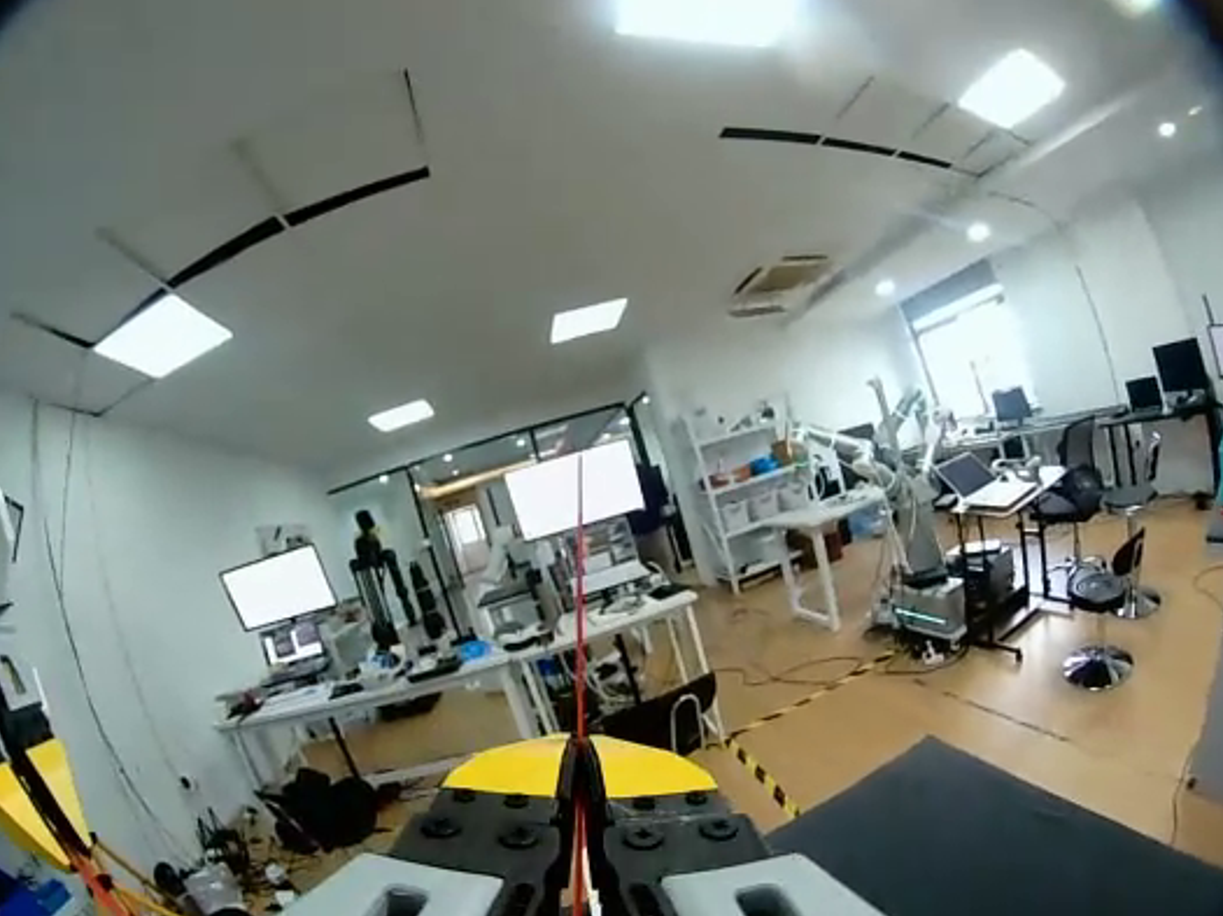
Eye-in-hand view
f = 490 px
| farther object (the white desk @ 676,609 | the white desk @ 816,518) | white desk @ 816,518 |
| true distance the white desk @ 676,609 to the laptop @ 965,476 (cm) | 155.3 |
